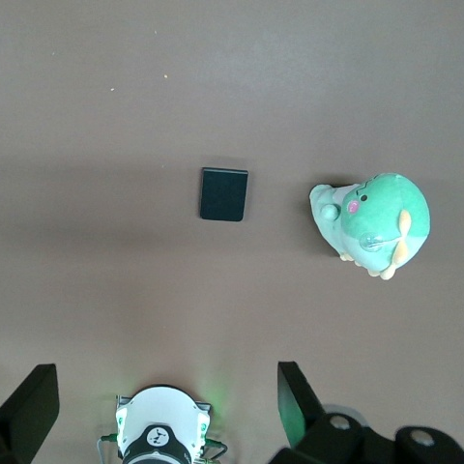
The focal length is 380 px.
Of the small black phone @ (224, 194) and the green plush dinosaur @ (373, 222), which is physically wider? green plush dinosaur
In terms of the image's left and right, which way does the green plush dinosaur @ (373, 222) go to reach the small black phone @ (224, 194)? left
